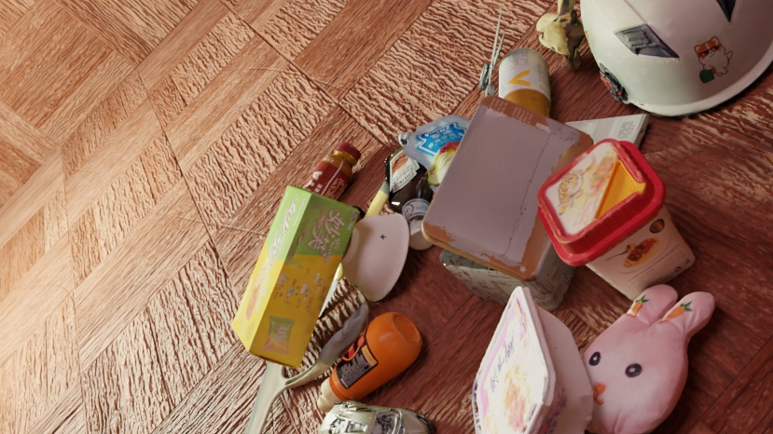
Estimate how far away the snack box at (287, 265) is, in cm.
109.9
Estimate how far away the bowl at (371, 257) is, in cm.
110.3
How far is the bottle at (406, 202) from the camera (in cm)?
117.0
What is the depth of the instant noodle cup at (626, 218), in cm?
82.4
